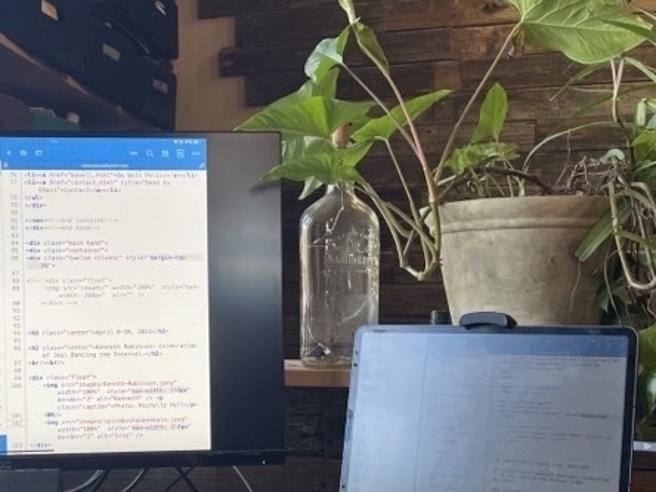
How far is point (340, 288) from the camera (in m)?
1.31
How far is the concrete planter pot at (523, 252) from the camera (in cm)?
96.1
